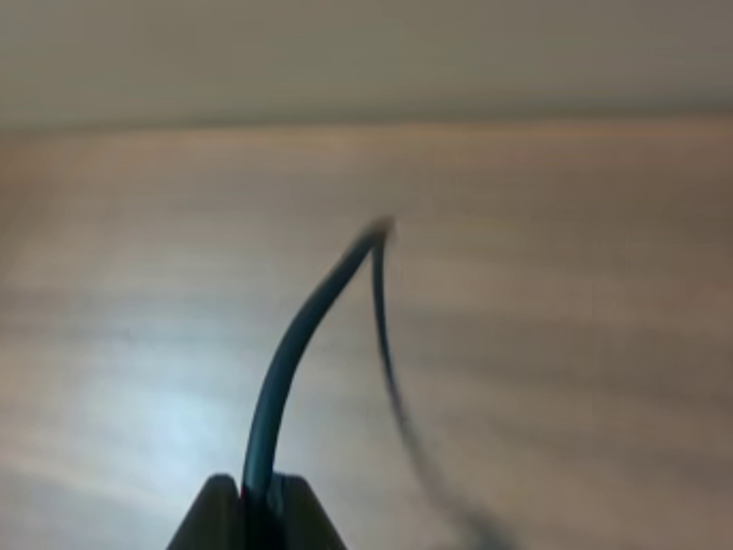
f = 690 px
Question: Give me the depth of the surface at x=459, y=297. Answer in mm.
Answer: 563

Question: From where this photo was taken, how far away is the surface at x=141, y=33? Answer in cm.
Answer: 62

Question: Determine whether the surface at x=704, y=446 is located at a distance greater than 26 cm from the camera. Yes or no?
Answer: Yes

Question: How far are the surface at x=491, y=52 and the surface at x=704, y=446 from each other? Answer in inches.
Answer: 13

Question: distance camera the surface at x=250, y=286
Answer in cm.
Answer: 62

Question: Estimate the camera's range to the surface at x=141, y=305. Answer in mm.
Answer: 637

